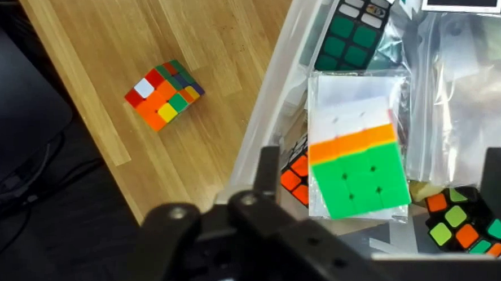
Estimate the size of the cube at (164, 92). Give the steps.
True span ≈ 7.2 cm
Edges: (139, 114), (187, 73)
Span in the image = √((187 - 139)² + (114 - 73)²) = 63 px
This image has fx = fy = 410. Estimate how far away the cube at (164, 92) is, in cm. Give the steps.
Distance from the camera = focal length × true span / span in the image = 410 × 7.2 / 63 = 46.9 cm
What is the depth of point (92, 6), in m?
0.490
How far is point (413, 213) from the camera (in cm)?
35.8
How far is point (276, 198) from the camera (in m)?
0.126
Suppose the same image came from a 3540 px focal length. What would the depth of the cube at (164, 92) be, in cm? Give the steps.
Distance from the camera = focal length × true span / span in the image = 3540 × 7.2 / 63 = 404.6 cm
